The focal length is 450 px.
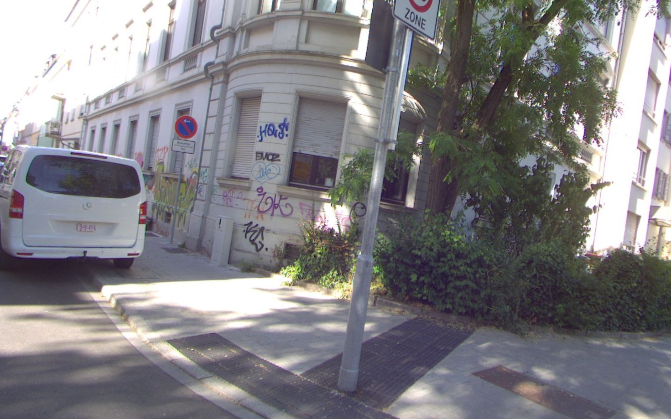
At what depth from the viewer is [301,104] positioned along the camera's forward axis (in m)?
9.34

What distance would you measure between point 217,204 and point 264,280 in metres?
2.70

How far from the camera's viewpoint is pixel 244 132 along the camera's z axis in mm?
10228

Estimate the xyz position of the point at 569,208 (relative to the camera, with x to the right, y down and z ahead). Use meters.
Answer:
(4.38, -0.02, 8.34)

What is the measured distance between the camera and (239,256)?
9.38 metres

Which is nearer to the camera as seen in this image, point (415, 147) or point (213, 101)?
point (415, 147)

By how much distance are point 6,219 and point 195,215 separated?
487 centimetres

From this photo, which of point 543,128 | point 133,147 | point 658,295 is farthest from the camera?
point 133,147

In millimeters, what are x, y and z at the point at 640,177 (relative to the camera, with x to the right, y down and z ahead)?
(12976, -1333, 18832)

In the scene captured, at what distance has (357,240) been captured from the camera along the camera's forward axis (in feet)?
29.8

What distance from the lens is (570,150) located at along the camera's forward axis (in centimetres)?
934

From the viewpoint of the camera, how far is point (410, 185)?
32.7ft

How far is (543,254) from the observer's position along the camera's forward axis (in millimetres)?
7053

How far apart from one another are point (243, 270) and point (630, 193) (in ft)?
51.7

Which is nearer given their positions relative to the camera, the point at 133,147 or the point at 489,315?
the point at 489,315

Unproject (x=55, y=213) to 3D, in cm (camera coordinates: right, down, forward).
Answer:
(-399, 5, 652)

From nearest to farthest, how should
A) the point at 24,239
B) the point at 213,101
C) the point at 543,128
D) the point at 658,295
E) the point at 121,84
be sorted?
1. the point at 24,239
2. the point at 543,128
3. the point at 658,295
4. the point at 213,101
5. the point at 121,84

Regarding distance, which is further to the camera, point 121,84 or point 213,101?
point 121,84

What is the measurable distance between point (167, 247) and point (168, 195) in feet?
8.46

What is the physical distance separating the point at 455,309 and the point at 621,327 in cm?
309

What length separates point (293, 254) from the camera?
922 centimetres

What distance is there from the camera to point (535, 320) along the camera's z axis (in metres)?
7.22

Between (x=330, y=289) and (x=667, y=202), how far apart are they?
79.6 feet
